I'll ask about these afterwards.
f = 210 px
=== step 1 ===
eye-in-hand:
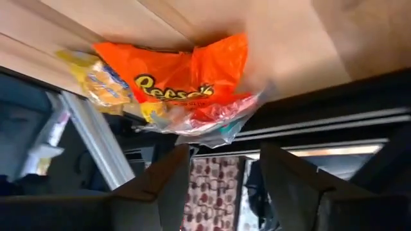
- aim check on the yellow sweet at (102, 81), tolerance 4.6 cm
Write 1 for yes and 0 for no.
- 0
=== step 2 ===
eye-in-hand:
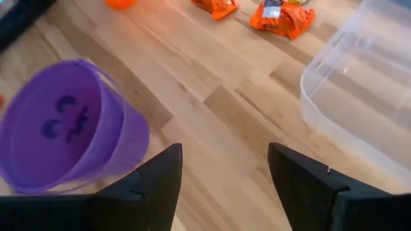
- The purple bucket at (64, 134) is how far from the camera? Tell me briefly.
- I'd say 30.5 cm.
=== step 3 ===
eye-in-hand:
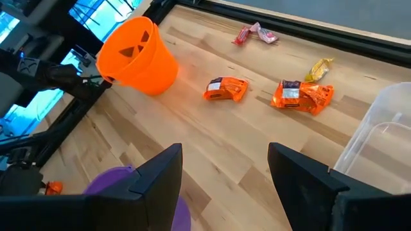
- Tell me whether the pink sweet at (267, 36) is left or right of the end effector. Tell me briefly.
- right
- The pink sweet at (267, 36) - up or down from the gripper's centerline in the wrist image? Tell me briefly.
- Shift up.
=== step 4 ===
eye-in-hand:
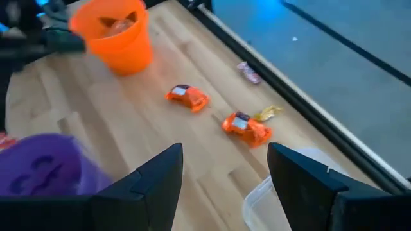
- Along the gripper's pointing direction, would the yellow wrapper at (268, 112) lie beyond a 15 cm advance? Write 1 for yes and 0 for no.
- 1
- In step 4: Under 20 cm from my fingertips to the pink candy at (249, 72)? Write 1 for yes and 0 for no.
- 0
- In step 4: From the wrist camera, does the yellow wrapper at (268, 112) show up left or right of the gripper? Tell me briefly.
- Should be right.
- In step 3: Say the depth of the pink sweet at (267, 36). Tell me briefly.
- The camera is 40.3 cm from the pink sweet at (267, 36).
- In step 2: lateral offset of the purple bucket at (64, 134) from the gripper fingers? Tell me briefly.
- Maybe 22.6 cm left.
